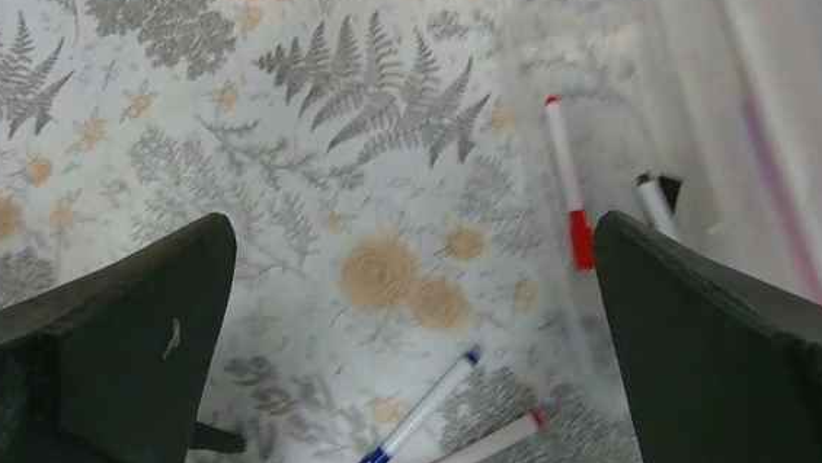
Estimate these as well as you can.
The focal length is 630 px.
[request] Suppose someone mistakenly exchanged the positions of the red marker at [579, 227] and the blue marker at [425, 409]. Would the red marker at [579, 227] end up on the left or right of the blue marker at [425, 409] from this camera's view?
[reply] Left
[request] Taking image rows numbered from the bottom, is the row of the red marker at [579, 227] minus the row of the white marker at [527, 424] negative or positive?
[reply] Positive
[request] Starting a slow downward pan at the top of the picture, which would a viewer see before the other: the red marker at [579, 227] or the white marker at [527, 424]?
[reply] The red marker
[request] If a vertical crop line were drawn between the red marker at [579, 227] and the blue marker at [425, 409], which side, left or right, should you keep to retain the blue marker at [425, 409]?
[reply] Left
